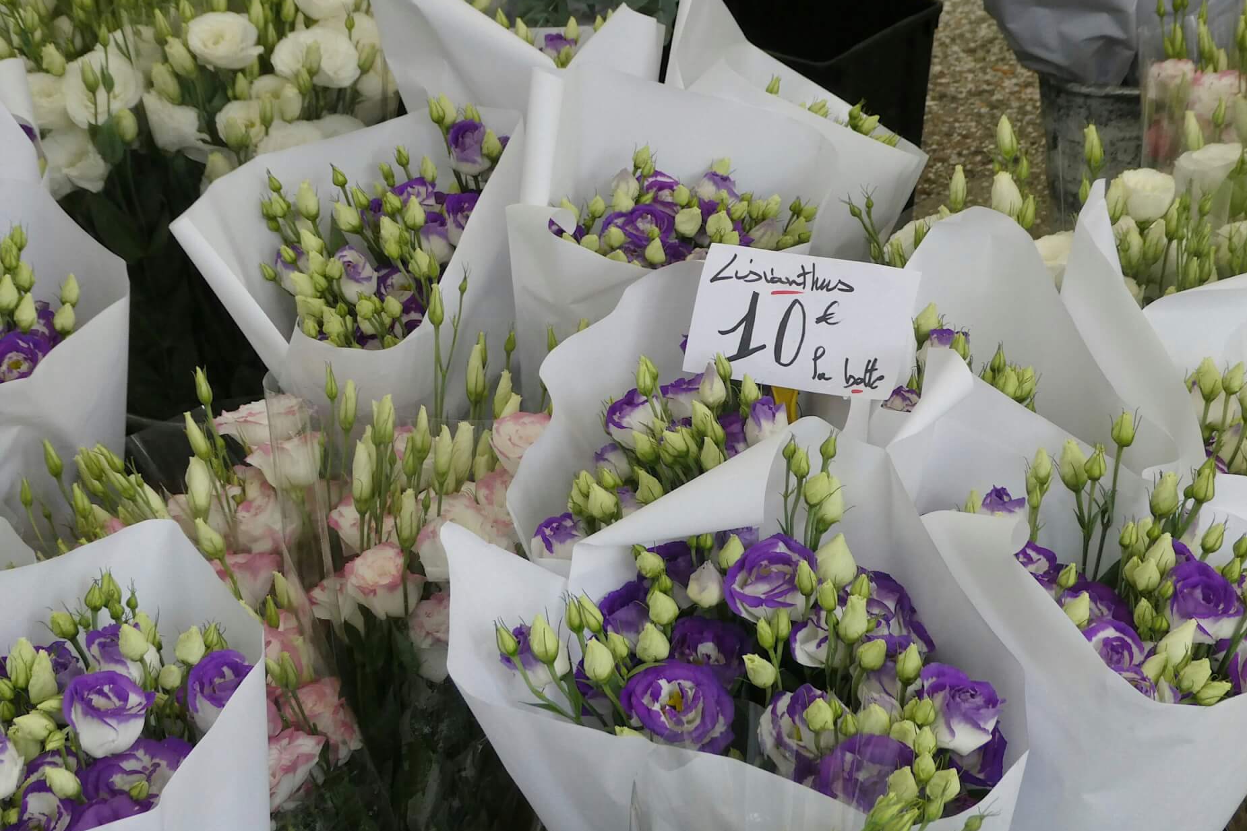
Roughly how long would you say the handwritten price sign at pixel (803,321) is, in mm?
133
I'd like to know the width of the purple lisianthus flower at pixel (681,705). Report lengths in mm.
58
